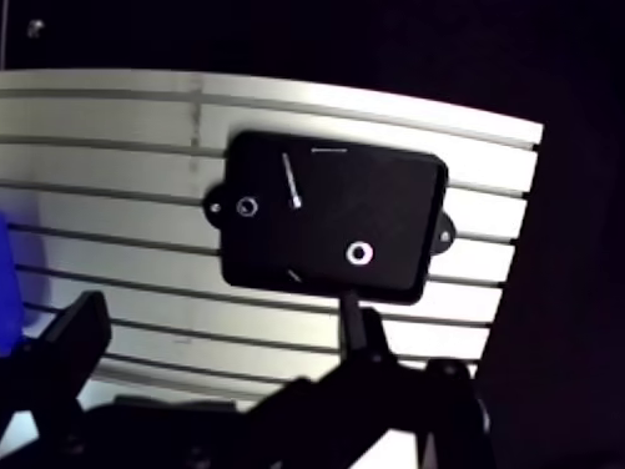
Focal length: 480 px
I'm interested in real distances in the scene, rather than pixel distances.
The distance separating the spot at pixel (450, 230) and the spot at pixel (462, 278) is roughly 64mm.
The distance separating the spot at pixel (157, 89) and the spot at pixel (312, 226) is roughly 196mm.
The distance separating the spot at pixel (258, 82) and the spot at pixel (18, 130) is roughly 260mm.
